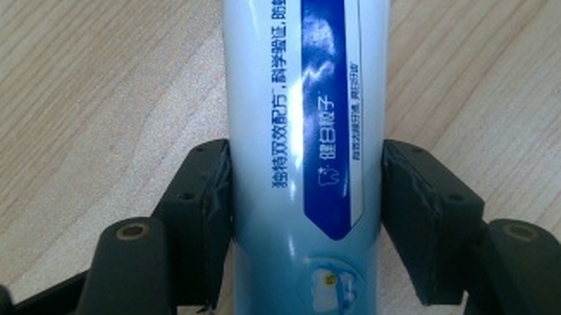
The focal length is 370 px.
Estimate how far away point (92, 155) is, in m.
0.114
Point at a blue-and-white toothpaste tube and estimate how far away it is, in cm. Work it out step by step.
Pixel: (305, 16)
Edge pixels: (234, 175), (379, 175)
Size in the image = 379 - 234 = 145 px
Actual size ~ 3.4 cm
Distance from the camera = focal length * actual size / size in the image = 370 * 3.4 / 145 = 8.7 cm
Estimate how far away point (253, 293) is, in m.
0.087
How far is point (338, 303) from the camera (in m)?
0.082
